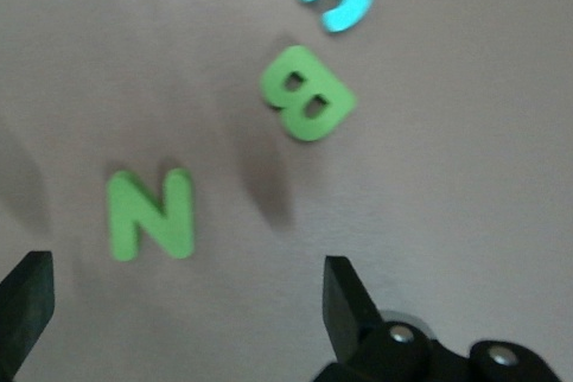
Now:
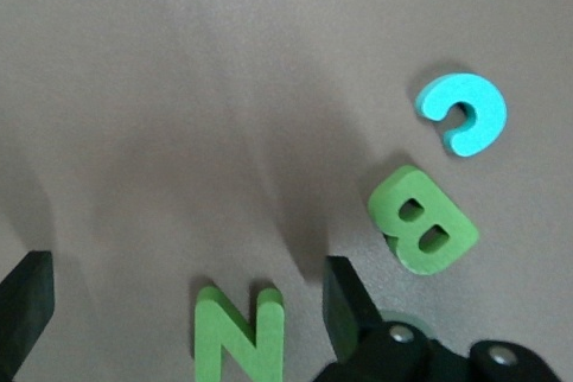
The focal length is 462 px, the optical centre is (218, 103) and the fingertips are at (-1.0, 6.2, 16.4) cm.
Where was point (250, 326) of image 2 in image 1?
[160, 200]
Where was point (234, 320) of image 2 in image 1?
[145, 196]
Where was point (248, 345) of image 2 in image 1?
[159, 218]
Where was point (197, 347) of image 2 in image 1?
[112, 223]
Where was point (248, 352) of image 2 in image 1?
[160, 224]
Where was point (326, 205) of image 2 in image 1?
[223, 87]
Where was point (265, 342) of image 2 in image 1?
[174, 213]
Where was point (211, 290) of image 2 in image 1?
[124, 172]
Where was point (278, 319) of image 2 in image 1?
[185, 192]
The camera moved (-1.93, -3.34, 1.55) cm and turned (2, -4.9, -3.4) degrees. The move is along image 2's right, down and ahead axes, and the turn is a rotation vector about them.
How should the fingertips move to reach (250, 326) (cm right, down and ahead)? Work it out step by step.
Match in image 1: (160, 200)
Lens distortion: small
Corrected for the turn = (160, 200) rotated by (-2, 4.9, 3.4) degrees = (193, 214)
Parallax in y = 214 - 326 = -112 px
Pixels from centre = 214 - 103 = 111 px
Depth = (focal length * move down - pixels from centre * move ahead) / parallax = (462 * (-3.34) - 111 * 1.55) / (-112) = (-1543.08 - 172.05) / (-112) = -1715.13 / (-112) = 15.3 cm
Right of the camera = (x - centre x) * depth / focal length = (250 - 218) * 15.3 / 462 = 1.1 cm
Down from the camera = (y - centre y) * depth / focal length = (326 - 103) * 15.3 / 462 = 7.4 cm
From the fingertips = (right, down, depth) - fingertips = (1.1, 7.4, 15.3) - (-1.0, 6.2, 16.4) = (2.1, 1.2, -1.1) cm
Between the fingers? maybe
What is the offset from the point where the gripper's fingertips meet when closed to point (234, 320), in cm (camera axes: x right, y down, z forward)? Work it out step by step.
Match in image 1: (145, 196)
Lens distortion: small
Corrected for the turn = (145, 196) rotated by (-2, 4.9, 3.4) degrees = (179, 209)
Parallax in y = 209 - 320 = -111 px
Pixels from centre = 209 - 103 = 106 px
Depth = (focal length * move down - pixels from centre * move ahead) / parallax = (462 * (-3.34) - 106 * 1.55) / (-111) = (-1543.08 - 164.3) / (-111) = -1707.38 / (-111) = 15.4 cm
Right of the camera = (x - centre x) * depth / focal length = (234 - 218) * 15.4 / 462 = 0.5 cm
Down from the camera = (y - centre y) * depth / focal length = (320 - 103) * 15.4 / 462 = 7.2 cm
From the fingertips = (right, down, depth) - fingertips = (0.5, 7.2, 15.4) - (-1.0, 6.2, 16.4) = (1.5, 1.0, -1.0) cm
Between the fingers? yes
